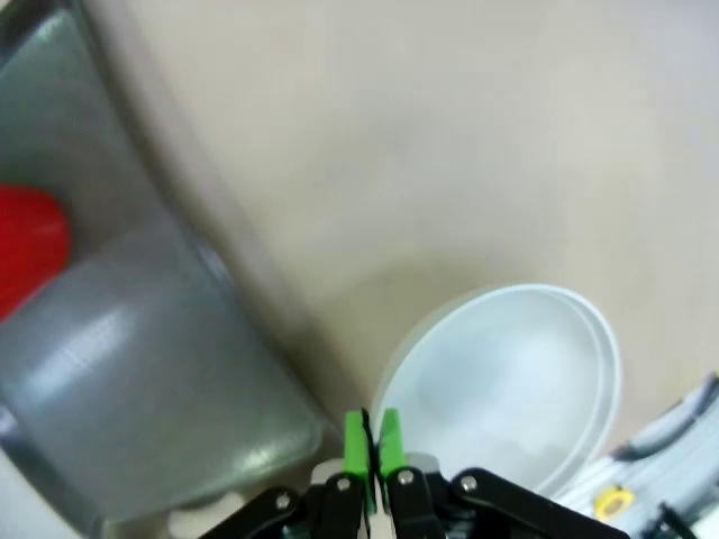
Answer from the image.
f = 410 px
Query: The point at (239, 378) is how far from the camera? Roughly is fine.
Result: ~22 cm
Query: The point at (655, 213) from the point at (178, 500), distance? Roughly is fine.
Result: ~41 cm
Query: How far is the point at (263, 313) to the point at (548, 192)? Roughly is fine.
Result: ~18 cm
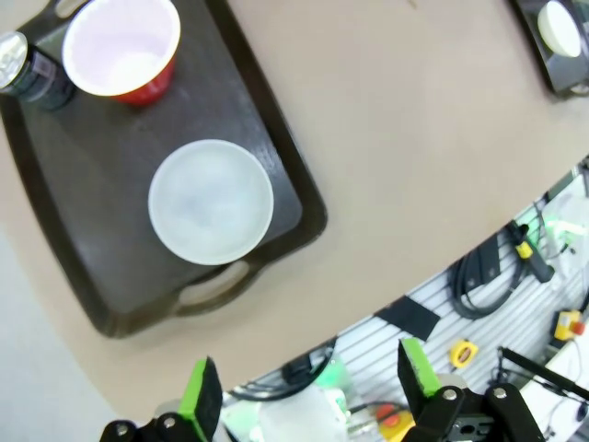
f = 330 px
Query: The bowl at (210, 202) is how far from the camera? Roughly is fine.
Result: ~32 cm
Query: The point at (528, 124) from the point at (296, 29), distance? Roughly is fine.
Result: ~39 cm
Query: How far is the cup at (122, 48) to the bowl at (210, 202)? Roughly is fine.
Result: ~17 cm
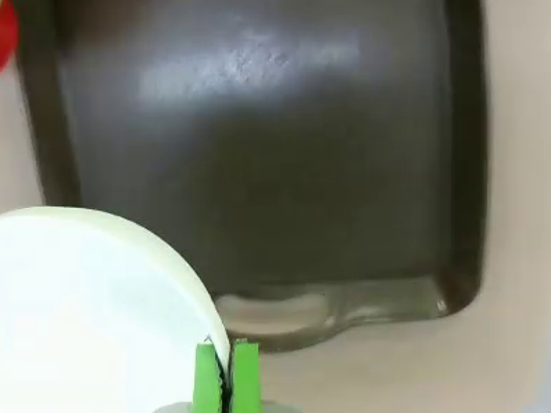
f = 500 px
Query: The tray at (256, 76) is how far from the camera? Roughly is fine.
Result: ~30 cm
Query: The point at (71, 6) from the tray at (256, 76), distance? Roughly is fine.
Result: ~13 cm
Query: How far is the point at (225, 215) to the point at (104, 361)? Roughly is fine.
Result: ~18 cm
